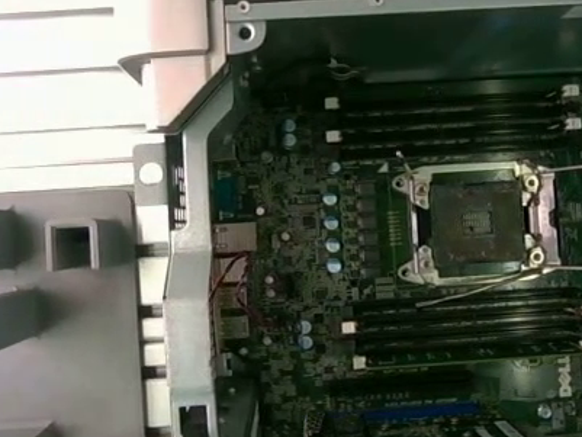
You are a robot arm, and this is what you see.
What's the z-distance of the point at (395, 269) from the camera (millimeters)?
358 mm.
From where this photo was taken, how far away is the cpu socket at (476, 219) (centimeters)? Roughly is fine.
36 cm.
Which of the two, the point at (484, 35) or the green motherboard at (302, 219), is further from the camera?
The green motherboard at (302, 219).
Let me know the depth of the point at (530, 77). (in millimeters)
359 mm.
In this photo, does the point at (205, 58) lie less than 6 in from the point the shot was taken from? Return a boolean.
False
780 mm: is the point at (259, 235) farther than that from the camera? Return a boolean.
False
